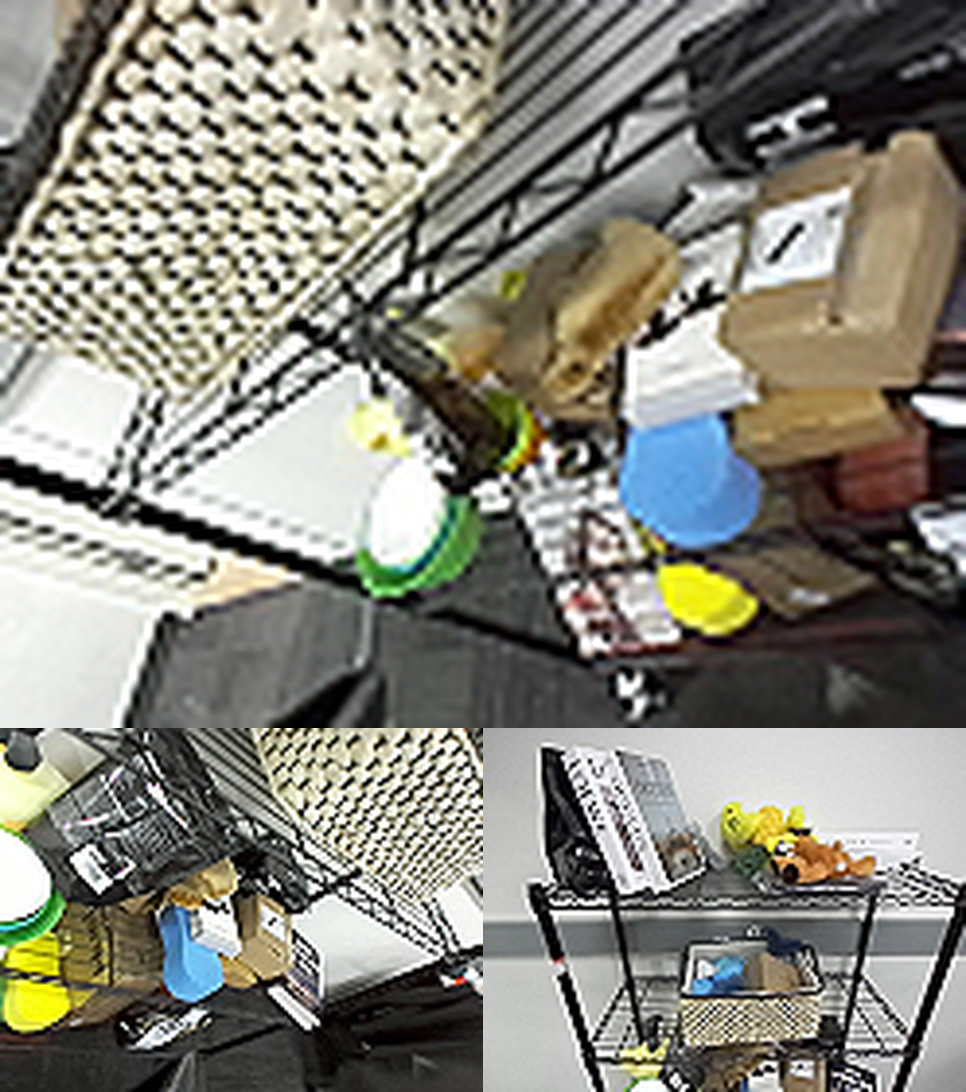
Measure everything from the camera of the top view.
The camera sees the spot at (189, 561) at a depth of 299.0 cm.
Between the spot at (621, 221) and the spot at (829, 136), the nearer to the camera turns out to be the spot at (829, 136).
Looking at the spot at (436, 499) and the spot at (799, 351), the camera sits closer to the spot at (799, 351).
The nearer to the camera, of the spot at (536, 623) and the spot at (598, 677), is the spot at (598, 677).
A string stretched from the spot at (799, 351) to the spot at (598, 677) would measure 103.3 cm.
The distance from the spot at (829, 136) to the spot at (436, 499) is 60.3 cm.
